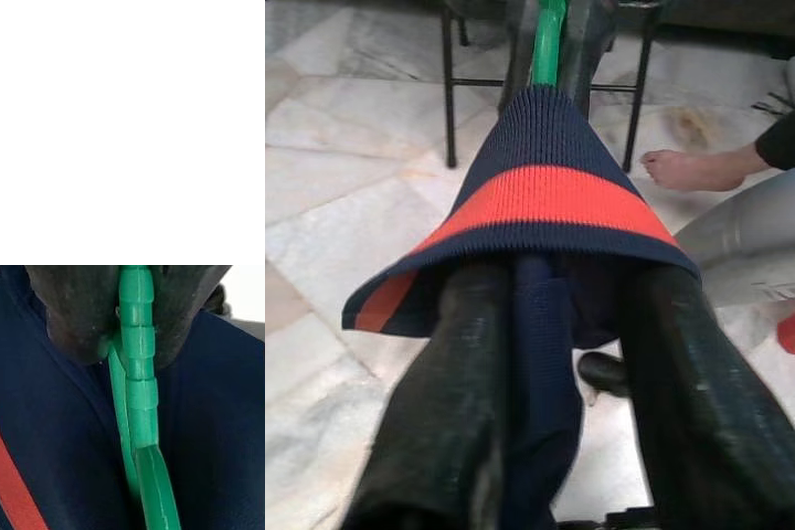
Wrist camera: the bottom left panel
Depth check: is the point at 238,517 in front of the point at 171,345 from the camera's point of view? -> no
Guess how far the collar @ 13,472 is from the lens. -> 113 mm
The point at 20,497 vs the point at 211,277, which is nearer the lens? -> the point at 211,277
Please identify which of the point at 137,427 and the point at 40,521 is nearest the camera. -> the point at 137,427
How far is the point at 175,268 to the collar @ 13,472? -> 79 mm
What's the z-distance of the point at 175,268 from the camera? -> 61 mm
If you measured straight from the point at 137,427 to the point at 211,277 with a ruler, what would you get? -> 31 mm
